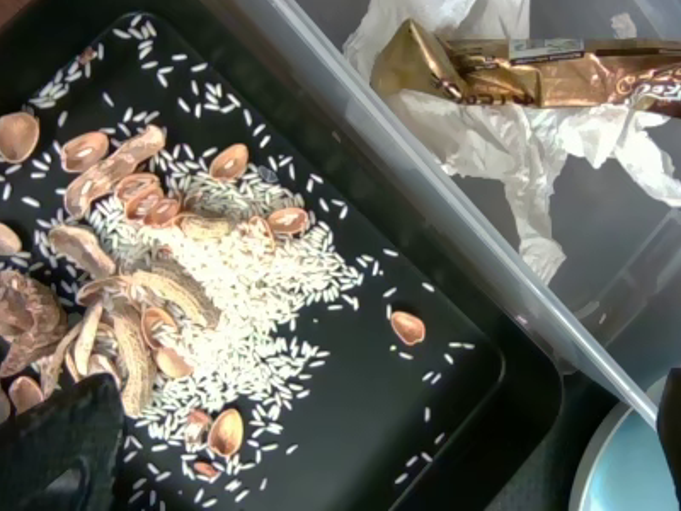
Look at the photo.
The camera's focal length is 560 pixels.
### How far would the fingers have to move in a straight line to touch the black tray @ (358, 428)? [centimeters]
roughly 19.2 cm

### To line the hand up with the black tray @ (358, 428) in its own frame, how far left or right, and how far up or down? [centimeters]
1.8 cm left / 14.5 cm down

